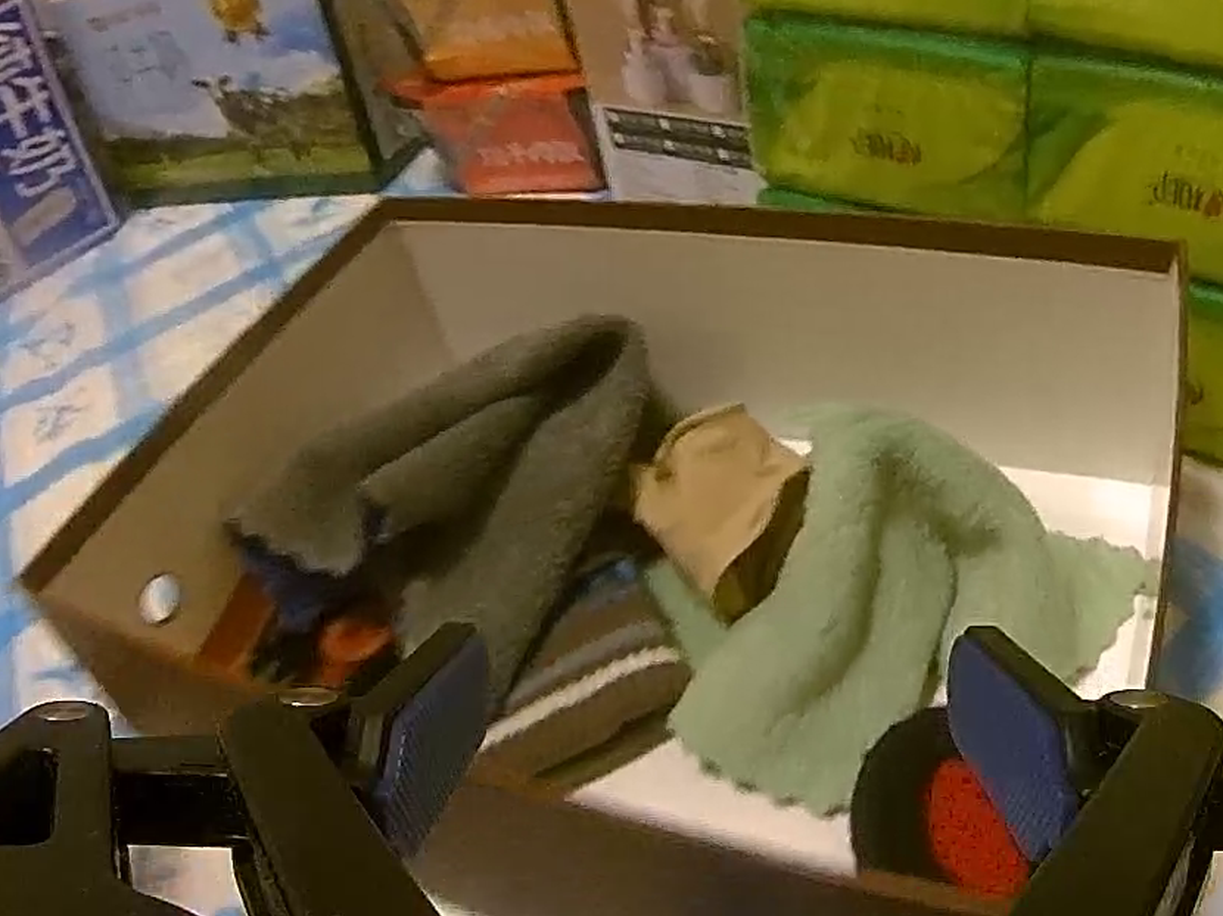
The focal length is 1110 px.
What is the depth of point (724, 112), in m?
0.531
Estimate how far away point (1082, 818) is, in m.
0.074
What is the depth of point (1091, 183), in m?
0.395
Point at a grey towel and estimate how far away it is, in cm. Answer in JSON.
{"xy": [472, 491], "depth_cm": 39.3}
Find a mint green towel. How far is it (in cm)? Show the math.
Location: (923, 544)
Edges: (724, 775), (1003, 476)
Apparent size = √((1003 - 724)² + (775 - 476)²) = 409 px
Physical size ≈ 13.5 cm
Distance from the camera = focal length × physical size / apparent size = 1110 × 13.5 / 409 = 36.6 cm
